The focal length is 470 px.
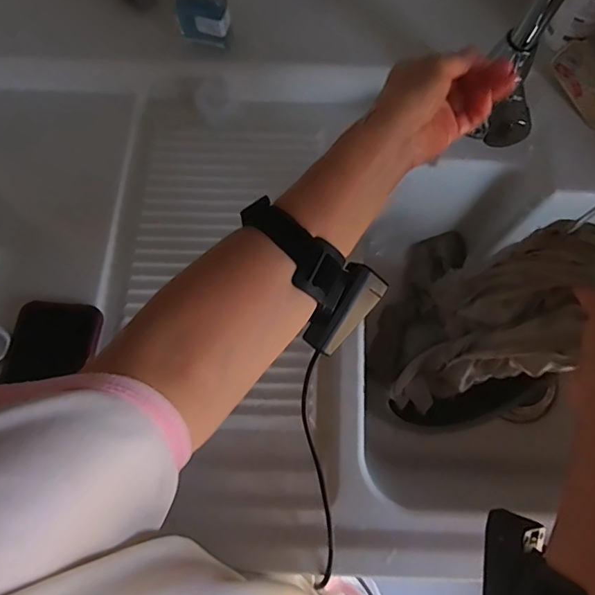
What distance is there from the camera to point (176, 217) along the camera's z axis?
20.32 inches

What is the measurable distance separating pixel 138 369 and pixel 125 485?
0.054 meters

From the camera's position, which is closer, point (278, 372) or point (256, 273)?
point (256, 273)

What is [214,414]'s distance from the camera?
0.279 meters

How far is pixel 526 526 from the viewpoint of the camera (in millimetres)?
309

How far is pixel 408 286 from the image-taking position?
0.658 meters

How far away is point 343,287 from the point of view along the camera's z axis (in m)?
0.328

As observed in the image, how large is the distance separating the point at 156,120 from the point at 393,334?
16.10 inches

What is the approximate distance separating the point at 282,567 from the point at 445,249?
1.429 ft

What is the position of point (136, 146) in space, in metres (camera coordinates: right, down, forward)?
(-0.182, -0.171, 0.525)

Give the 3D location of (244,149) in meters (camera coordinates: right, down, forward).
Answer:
(-0.061, -0.170, 0.534)

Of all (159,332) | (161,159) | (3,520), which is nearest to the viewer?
(3,520)

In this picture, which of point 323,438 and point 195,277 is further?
point 323,438

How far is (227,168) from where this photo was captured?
0.531 m

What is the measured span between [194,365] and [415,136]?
0.209 m

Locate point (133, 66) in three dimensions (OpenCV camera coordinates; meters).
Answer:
(-0.193, -0.271, 0.542)

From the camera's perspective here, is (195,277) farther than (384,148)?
No

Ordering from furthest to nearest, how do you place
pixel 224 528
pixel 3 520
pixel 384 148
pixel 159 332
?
pixel 224 528, pixel 384 148, pixel 159 332, pixel 3 520

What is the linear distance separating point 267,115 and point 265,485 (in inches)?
15.31

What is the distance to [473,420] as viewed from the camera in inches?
24.96

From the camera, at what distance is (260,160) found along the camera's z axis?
538 millimetres

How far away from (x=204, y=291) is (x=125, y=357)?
5.5 centimetres

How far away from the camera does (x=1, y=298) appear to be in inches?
19.23
